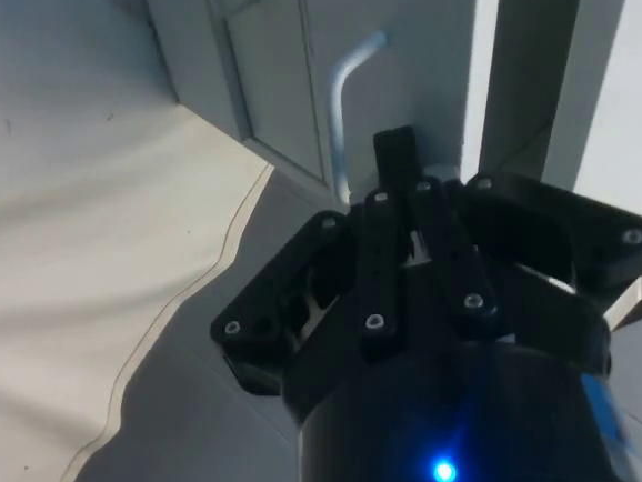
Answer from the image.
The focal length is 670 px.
Could you estimate how far the spot at (170,169) is from the camera? In m, please. -> 0.593 m.
How far from the spot at (81,400) is the spot at (186,428)? In m, please. -> 0.781 m.
Please tell me the depth of the spot at (307,53) as seen from the camera. In m, please. -> 0.376 m.
Hey, which is nearer the camera, the spot at (81,400) or the spot at (186,428)? -> The spot at (81,400).
